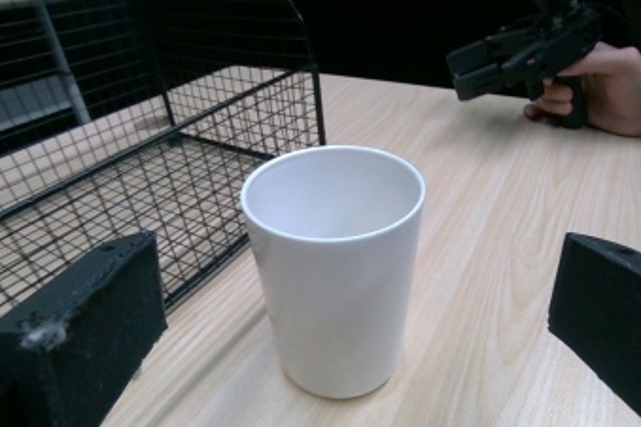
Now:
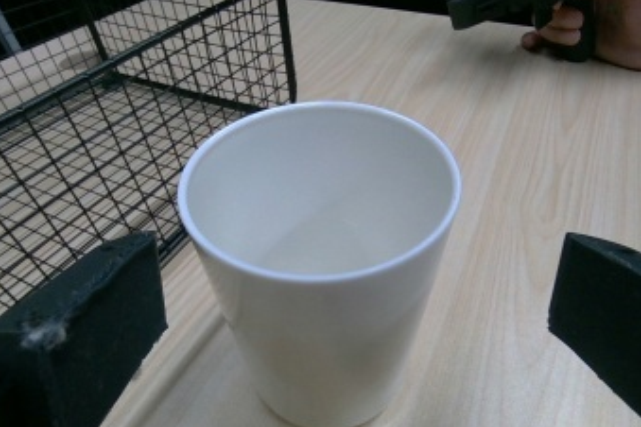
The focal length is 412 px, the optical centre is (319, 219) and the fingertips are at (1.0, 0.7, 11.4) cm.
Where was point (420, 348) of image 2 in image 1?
[414, 344]
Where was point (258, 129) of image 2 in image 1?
[293, 164]
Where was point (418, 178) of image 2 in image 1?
[404, 197]
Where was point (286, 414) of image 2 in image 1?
[305, 384]
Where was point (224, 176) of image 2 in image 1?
[266, 194]
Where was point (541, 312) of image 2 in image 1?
[521, 323]
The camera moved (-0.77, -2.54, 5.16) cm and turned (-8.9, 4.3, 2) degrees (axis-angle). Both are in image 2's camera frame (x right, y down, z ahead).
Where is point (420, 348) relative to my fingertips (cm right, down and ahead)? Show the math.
Match in image 1: (414, 344)
Lens distortion: small
With the camera's turn undone = (414, 344) rotated by (8.9, -4.3, -2) degrees = (382, 273)
Parallax in y = 273 - 348 = -75 px
Pixels from centre = 273 - 219 = 54 px
Depth = (focal length · move down - pixels from centre · move ahead) / parallax = (412 · (-2.54) - 54 · 5.16) / (-75) = (-1046.48 - 278.64) / (-75) = -1325.12 / (-75) = 17.7 cm
Right of the camera = (x - centre x) · depth / focal length = (420 - 319) · 17.7 / 412 = 4.3 cm
Down from the camera = (y - centre y) · depth / focal length = (348 - 219) · 17.7 / 412 = 5.5 cm
Offset = (right, down, depth) - fingertips = (4.3, 5.5, 17.7) - (1.0, 0.7, 11.4) = (3.3, 4.8, 6.3) cm
Between the fingers? no
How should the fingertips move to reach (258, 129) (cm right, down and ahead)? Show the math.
Match in image 1: (293, 164)
Lens distortion: small
With the camera's turn undone = (293, 164) rotated by (8.9, -4.3, -2) degrees = (257, 98)
Parallax in y = 98 - 129 = -31 px
Pixels from centre = 98 - 219 = -121 px
Depth = (focal length · move down - pixels from centre · move ahead) / parallax = (412 · (-2.54) - (-121) · 5.16) / (-31) = (-1046.48 - (-624.36)) / (-31) = -422.12 / (-31) = 13.6 cm
Right of the camera = (x - centre x) · depth / focal length = (258 - 319) · 13.6 / 412 = -2.0 cm
Down from the camera = (y - centre y) · depth / focal length = (129 - 219) · 13.6 / 412 = -3.0 cm
Offset = (right, down, depth) - fingertips = (-2.0, -3.0, 13.6) - (1.0, 0.7, 11.4) = (-3.0, -3.7, 2.2) cm
Between the fingers? no
